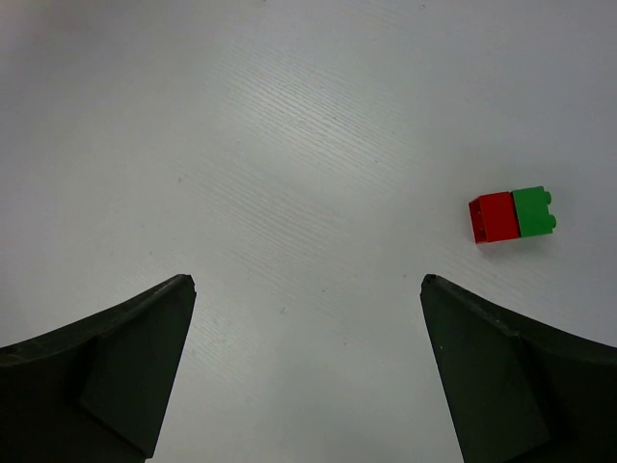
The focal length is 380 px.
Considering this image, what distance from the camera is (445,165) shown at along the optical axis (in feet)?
0.93

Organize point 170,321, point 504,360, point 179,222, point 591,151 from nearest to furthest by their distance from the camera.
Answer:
point 504,360 → point 170,321 → point 591,151 → point 179,222

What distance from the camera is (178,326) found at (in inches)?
5.33

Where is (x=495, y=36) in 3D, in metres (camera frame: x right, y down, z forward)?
(0.143, -0.146, 0.283)

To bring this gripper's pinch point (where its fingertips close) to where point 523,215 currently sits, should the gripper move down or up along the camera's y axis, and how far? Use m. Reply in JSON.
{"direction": "up", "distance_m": 0.030}

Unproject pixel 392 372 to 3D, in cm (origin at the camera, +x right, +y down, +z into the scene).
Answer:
(6.5, 10.6, 28.1)

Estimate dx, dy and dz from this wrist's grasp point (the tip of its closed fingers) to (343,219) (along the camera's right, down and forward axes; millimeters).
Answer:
(30, -29, 148)

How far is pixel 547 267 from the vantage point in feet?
0.87

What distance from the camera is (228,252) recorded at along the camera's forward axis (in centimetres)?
31.5

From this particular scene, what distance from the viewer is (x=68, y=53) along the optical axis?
14.35 inches

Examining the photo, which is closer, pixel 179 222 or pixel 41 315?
pixel 179 222

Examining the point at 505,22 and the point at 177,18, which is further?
the point at 177,18

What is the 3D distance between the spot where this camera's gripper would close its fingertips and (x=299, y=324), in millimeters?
159

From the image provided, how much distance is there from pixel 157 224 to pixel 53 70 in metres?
0.19

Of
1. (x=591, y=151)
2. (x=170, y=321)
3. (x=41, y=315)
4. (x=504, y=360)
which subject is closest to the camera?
(x=504, y=360)

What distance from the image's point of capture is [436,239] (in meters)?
0.28

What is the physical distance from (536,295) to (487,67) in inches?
6.75

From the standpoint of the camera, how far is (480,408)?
0.318 ft

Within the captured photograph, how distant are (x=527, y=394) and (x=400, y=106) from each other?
0.26m

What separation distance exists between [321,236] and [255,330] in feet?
0.30

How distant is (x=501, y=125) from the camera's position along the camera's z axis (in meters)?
0.28

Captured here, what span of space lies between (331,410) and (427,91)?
0.838ft

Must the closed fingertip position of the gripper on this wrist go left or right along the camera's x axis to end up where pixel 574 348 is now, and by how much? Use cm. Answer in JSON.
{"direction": "right", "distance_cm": 5.3}

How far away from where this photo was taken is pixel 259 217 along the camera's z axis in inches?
12.26

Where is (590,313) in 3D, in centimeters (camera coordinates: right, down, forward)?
(19.5, 5.7, 25.7)

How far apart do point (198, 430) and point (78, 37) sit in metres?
0.38

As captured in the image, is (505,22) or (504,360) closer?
(504,360)
